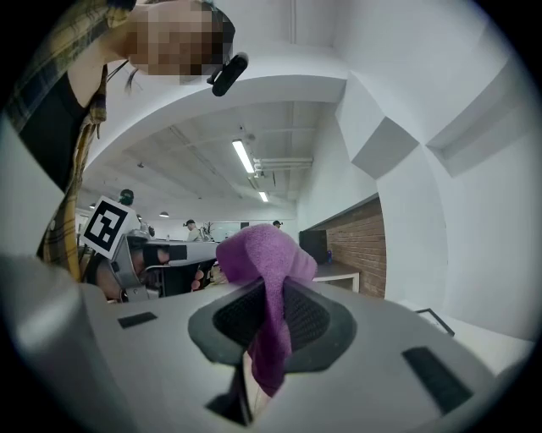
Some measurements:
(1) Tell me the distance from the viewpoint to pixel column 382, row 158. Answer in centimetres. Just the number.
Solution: 56
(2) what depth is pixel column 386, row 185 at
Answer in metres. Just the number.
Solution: 0.62
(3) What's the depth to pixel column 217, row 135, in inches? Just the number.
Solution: 89
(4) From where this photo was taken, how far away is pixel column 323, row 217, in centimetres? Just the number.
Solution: 221
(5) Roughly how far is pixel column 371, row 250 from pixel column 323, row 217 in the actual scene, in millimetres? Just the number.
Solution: 1206
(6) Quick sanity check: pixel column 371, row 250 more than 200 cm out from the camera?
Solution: no
